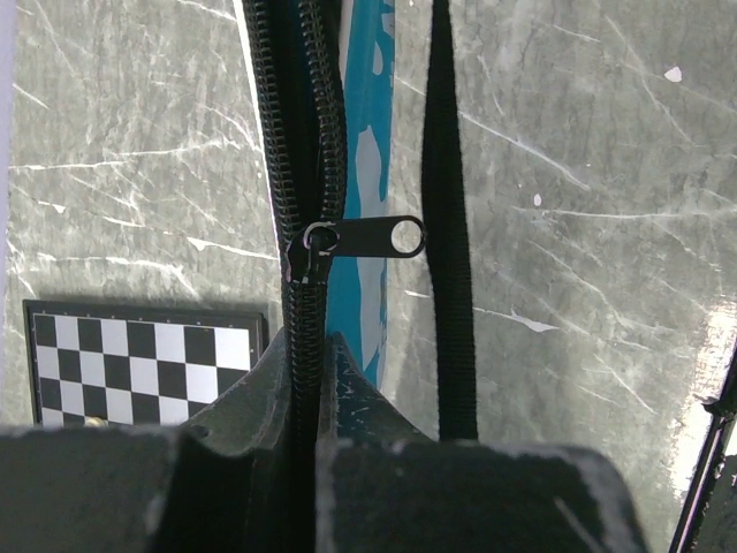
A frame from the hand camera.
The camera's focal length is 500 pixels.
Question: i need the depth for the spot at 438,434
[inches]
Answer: Roughly 15.4 in from the viewpoint.

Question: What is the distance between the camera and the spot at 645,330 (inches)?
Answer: Maybe 13.2 in.

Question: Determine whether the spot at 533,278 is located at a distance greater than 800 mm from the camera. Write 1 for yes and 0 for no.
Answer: 0

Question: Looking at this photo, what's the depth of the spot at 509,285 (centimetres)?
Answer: It's about 36.3 cm away.

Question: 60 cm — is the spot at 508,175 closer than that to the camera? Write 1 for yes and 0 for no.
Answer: 1

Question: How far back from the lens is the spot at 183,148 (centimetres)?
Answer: Somewhere near 45.4 cm.

